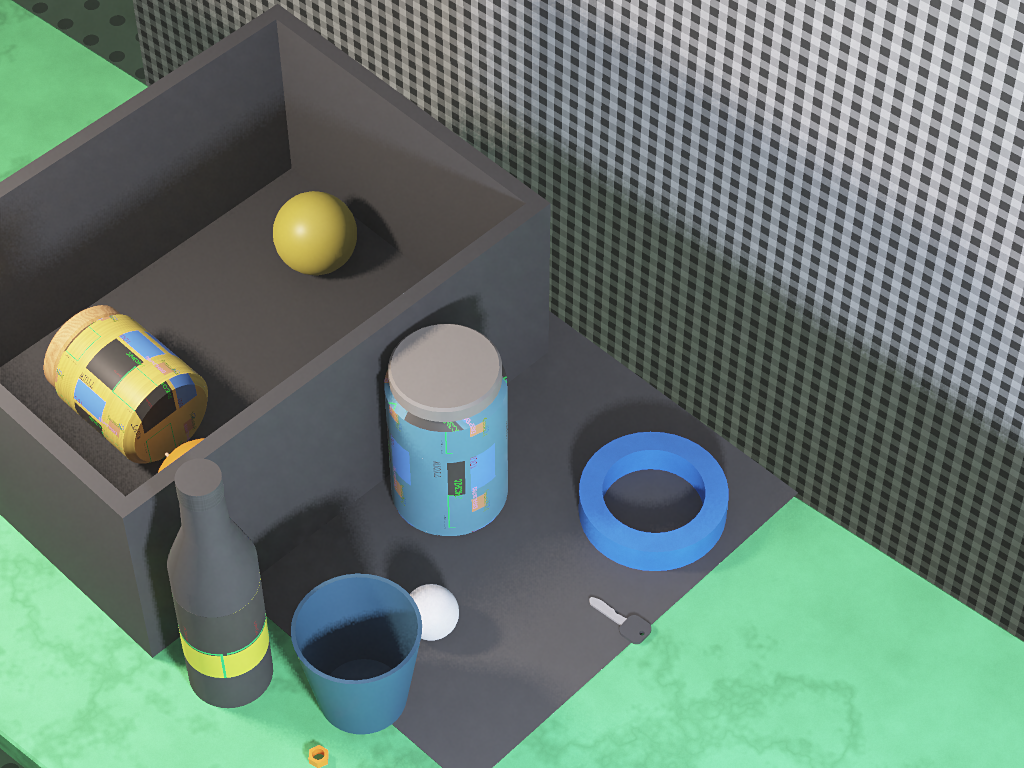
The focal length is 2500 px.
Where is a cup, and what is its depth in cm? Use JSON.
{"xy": [358, 647], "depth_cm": 176.2}
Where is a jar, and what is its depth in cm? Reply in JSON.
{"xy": [125, 383], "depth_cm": 182.9}
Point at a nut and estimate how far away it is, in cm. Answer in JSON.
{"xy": [318, 751], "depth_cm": 172.5}
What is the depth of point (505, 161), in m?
2.442
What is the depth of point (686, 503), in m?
1.860
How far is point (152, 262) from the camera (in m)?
2.006
